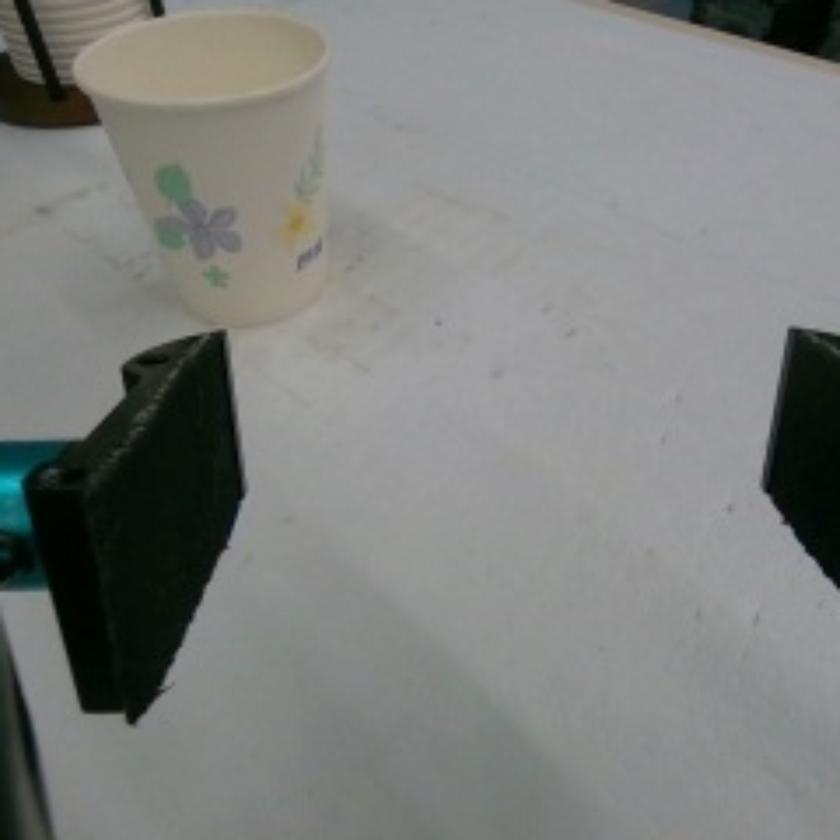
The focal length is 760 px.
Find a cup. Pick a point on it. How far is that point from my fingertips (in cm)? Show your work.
Where the fingertips would meet: pixel (503, 463), depth ~ 11.2 cm
Cup: pixel (204, 78), depth ~ 24.7 cm
Forward = object depth - fingertip depth = 24.7 - 11.2 = 13.5 cm
Right of the fingertips ~ -8.7 cm
Down from the fingertips ~ -11.8 cm
Straight-line distance = sqrt(forward**2 + right**2 + down**2) = sqrt(13.5**2 + (-8.7)**2 + (-11.8)**2) = 19.9 cm
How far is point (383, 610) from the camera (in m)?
0.181
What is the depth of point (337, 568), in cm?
18.9
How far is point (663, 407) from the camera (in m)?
0.229
